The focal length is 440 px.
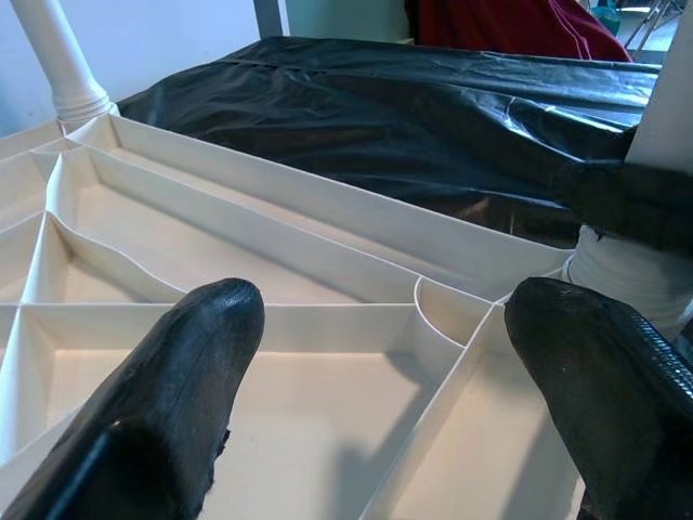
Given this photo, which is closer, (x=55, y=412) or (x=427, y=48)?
(x=55, y=412)

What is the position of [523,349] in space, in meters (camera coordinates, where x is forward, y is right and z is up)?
(0.095, 0.037, -0.019)

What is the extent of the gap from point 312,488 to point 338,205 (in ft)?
0.498

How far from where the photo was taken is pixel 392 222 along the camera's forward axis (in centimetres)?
23.5

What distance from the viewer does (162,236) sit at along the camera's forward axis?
0.264m

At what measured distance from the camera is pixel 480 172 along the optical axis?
1.014 feet

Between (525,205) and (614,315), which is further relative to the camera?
(525,205)

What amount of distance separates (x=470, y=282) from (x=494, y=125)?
0.195 metres

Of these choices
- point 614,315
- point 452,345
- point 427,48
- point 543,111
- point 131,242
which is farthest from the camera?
point 427,48

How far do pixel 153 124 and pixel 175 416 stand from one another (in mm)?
431

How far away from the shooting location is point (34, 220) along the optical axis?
24.0 cm

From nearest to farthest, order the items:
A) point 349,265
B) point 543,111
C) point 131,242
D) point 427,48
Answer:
point 349,265 → point 131,242 → point 543,111 → point 427,48

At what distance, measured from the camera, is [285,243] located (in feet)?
0.771

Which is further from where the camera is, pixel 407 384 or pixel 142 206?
pixel 142 206

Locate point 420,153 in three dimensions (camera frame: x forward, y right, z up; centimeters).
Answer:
(33.2, 5.1, 8.1)

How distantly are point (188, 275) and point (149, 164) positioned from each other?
0.475 ft

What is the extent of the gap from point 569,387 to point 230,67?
22.65 inches

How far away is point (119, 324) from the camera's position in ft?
0.631

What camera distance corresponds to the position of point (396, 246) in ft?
0.789

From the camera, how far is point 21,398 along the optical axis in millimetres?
171

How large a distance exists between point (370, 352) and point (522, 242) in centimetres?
8.3

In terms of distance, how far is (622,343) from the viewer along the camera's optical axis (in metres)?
0.067

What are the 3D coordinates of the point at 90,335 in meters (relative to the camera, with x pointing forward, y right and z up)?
(0.196, -0.118, -0.033)
